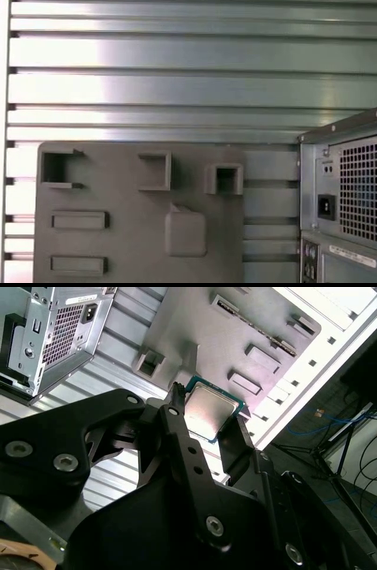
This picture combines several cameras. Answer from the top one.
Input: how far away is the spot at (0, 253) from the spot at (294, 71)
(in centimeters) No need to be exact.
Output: It's about 37 cm.
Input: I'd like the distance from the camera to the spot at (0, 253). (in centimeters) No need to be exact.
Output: It's about 37 cm away.
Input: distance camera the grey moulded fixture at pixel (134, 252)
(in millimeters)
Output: 378 mm.
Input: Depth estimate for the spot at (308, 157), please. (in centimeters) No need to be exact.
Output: Approximately 40 cm.
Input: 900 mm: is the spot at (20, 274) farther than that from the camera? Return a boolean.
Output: False
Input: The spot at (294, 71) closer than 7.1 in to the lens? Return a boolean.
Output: False
